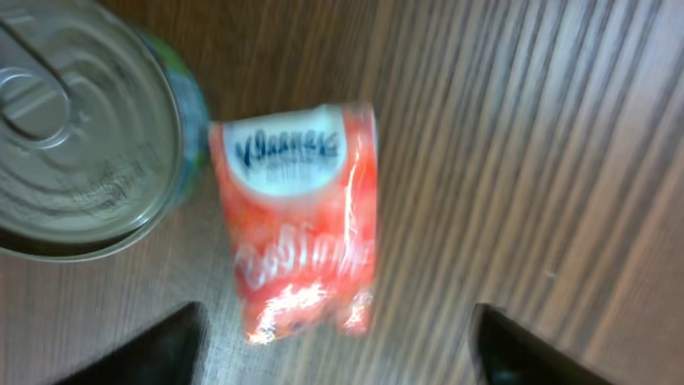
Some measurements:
Q1. How far left or right should I steer the arm to line up with the tin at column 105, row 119? Answer in a sentence.
A1. The side-to-side move that centers the gripper on the tin is 66 mm left.

Q2. Please estimate how far the tin lies ahead of the gripper tips along its pointing axis. Answer in a sentence.
A2. Looking down the gripper's axis, the fingertips are behind the tin by 25 mm.

